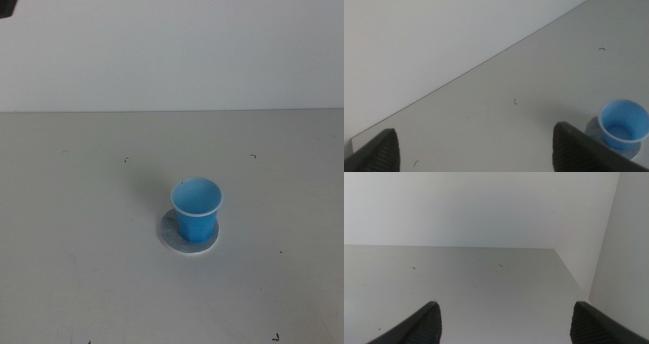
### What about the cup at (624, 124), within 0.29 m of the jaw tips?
no

